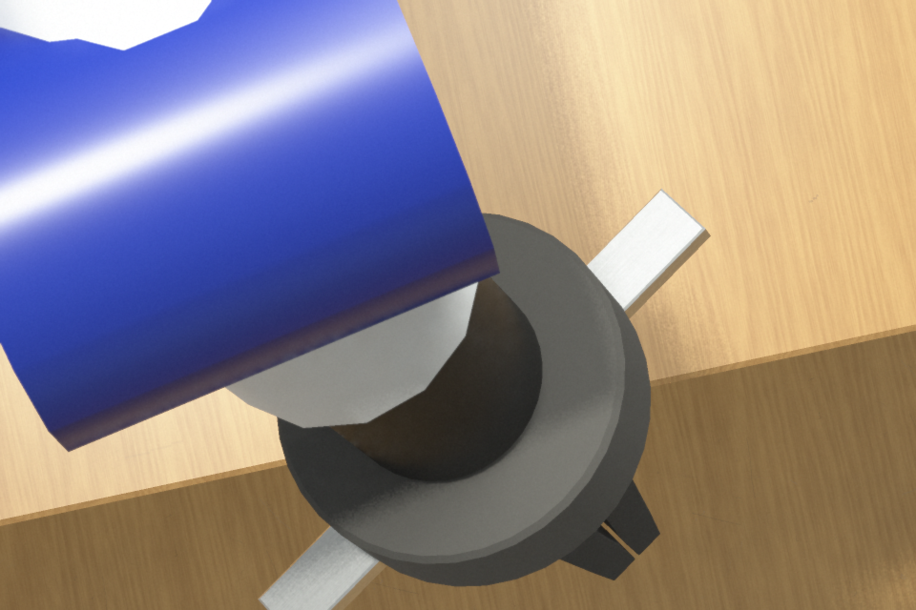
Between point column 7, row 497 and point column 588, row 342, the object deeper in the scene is point column 7, row 497.
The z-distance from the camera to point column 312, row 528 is 1.730 m.
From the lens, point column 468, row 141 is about 0.974 m away.
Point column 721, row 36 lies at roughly 0.977 m from the camera.
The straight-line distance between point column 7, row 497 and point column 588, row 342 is 0.365 m.
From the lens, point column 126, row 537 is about 1.728 m away.
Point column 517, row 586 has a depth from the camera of 1.730 m.
